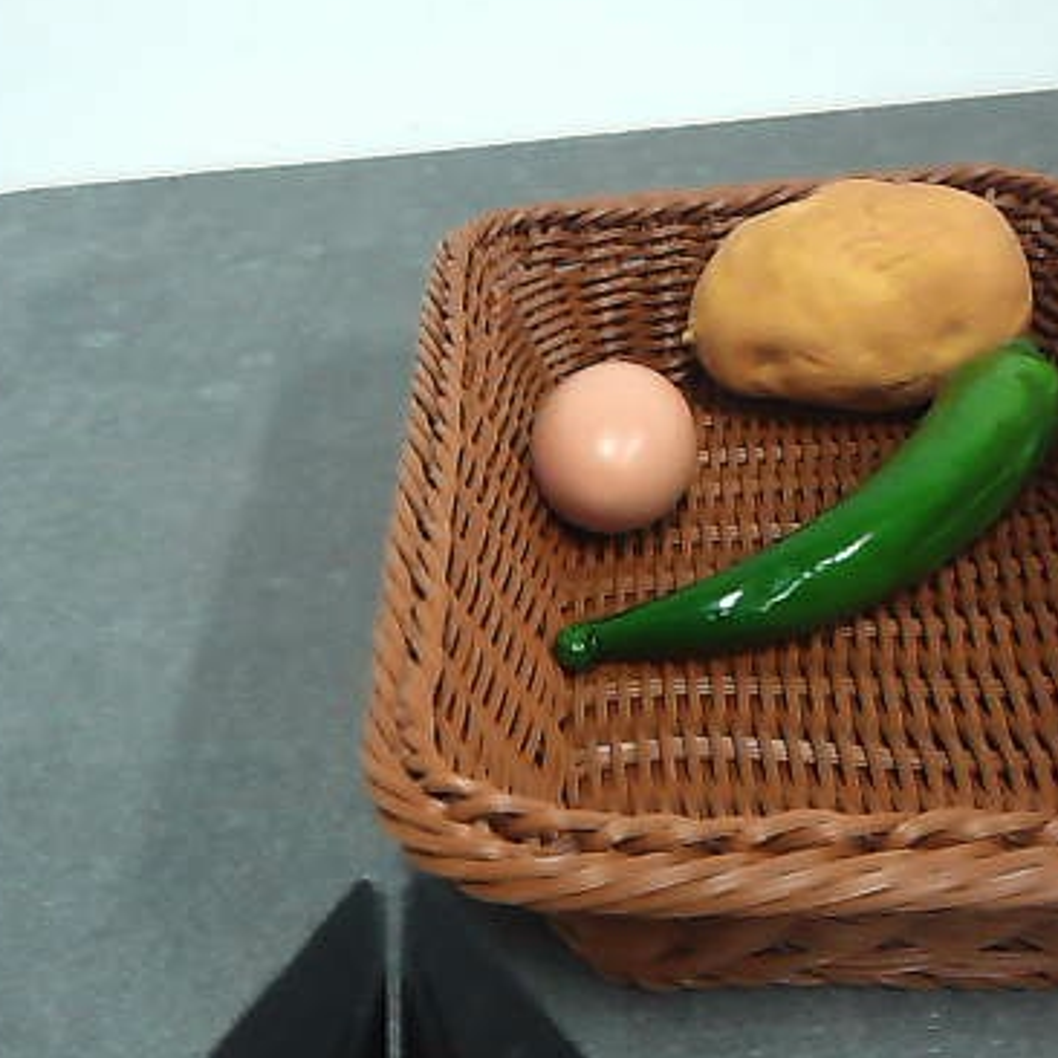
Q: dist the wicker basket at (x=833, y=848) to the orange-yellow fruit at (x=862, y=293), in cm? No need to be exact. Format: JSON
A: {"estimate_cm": 21}
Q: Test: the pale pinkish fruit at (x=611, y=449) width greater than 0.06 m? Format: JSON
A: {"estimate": false}
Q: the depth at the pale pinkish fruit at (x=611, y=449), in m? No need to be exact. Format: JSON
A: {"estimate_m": 0.33}
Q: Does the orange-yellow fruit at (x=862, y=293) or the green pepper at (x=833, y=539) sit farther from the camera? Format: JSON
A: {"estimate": "orange-yellow fruit"}
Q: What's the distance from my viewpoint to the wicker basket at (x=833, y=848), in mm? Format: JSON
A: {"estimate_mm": 197}
